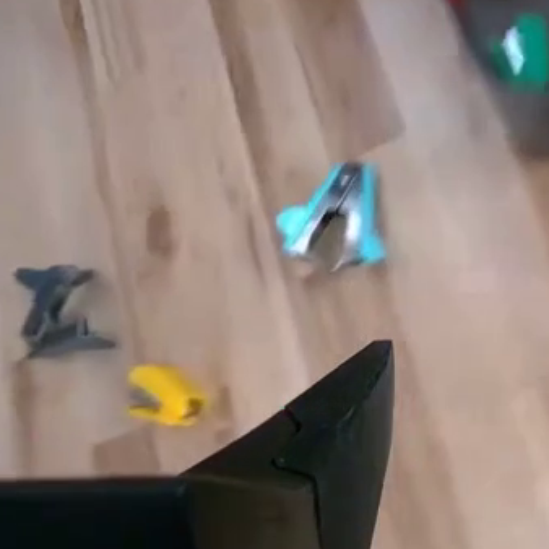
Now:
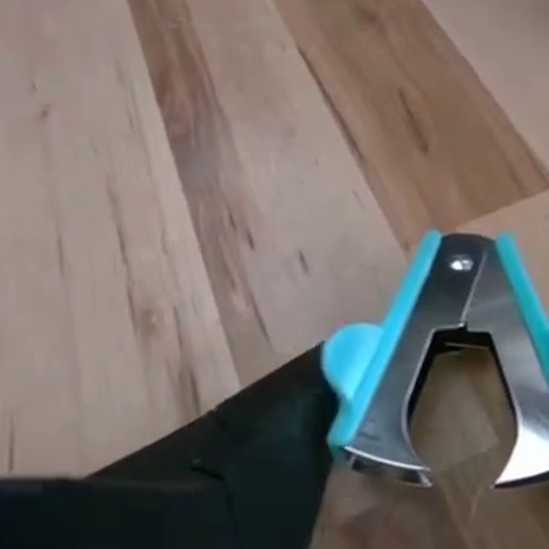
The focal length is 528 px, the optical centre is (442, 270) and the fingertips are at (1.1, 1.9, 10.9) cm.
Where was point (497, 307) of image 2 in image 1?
[354, 201]
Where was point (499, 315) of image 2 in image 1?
[349, 206]
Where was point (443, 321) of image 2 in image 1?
[329, 207]
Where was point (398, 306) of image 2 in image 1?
[314, 199]
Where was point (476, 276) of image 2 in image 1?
[348, 187]
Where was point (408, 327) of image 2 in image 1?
[316, 208]
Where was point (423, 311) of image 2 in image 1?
[323, 202]
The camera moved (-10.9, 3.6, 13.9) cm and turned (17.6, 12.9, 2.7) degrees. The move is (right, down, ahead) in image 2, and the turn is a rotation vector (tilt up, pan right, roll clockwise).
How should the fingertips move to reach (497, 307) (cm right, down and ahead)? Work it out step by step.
Same point in image 1: (354, 201)
Lens distortion: small
Corrected for the turn = (354, 201) rotated by (-17.6, -12.9, -2.7) degrees = (223, 374)
Shift in x = 223 − 497 = -274 px
Pixels from centre = 223 − 442 = -219 px
Depth = (focal length × move right − pixels from centre × move ahead) ÷ shift = (528 × (-10.9) − (-219) × 13.9) ÷ (-274) = (-5755.2 − (-3044.1)) ÷ (-274) = -2711.1 ÷ (-274) = 9.9 cm
Right of the camera = (x − centre x) × depth ÷ focal length = (497 − 442) × 9.9 ÷ 528 = 1.0 cm
Down from the camera = (y − centre y) × depth ÷ focal length = (307 − 270) × 9.9 ÷ 528 = 0.7 cm
Offset = (right, down, depth) − fingertips = (1.0, 0.7, 9.9) − (1.1, 1.9, 10.9) = (-0.1, -1.2, -1.0) cm
Between the fingers? maybe
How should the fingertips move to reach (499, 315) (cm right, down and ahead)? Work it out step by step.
Same point in image 1: (349, 206)
Lens distortion: small
Corrected for the turn = (349, 206) rotated by (-17.6, -12.9, -2.7) degrees = (217, 379)
Shift in x = 217 − 499 = -282 px
Pixels from centre = 217 − 442 = -225 px
Depth = (focal length × move right − pixels from centre × move ahead) ÷ shift = (528 × (-10.9) − (-225) × 13.9) ÷ (-282) = (-5755.2 − (-3127.5)) ÷ (-282) = -2627.7 ÷ (-282) = 9.3 cm
Right of the camera = (x − centre x) × depth ÷ focal length = (499 − 442) × 9.3 ÷ 528 = 1.0 cm
Down from the camera = (y − centre y) × depth ÷ focal length = (315 − 270) × 9.3 ÷ 528 = 0.8 cm
Offset = (right, down, depth) − fingertips = (1.0, 0.8, 9.3) − (1.1, 1.9, 10.9) = (-0.1, -1.1, -1.6) cm
Between the fingers? maybe
